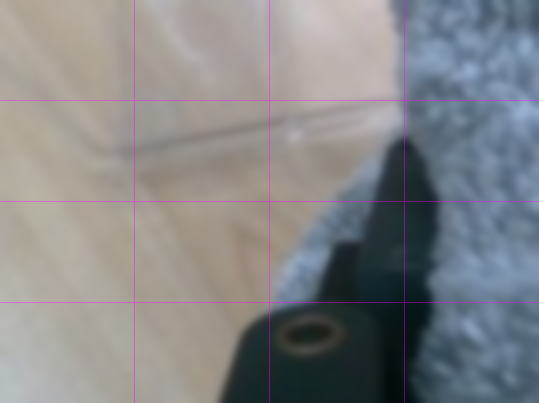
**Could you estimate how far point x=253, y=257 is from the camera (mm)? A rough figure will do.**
223 mm.

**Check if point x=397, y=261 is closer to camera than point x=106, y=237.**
Yep

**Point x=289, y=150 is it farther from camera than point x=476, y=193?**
Yep

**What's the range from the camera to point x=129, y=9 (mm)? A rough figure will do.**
Approximately 253 mm.

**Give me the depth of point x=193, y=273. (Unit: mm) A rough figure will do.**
225 mm, roughly.

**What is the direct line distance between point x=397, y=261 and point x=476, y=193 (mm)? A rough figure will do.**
Roughly 10 mm.

